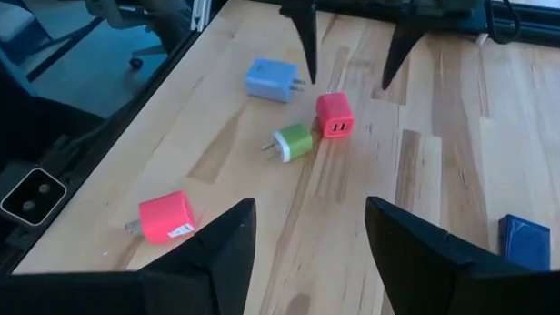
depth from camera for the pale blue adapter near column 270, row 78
14.1 in.
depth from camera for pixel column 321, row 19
18.7 in.
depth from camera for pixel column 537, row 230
9.8 in.
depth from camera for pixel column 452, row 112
14.0 in.
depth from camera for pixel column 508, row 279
1.8 in.
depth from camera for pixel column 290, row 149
11.9 in.
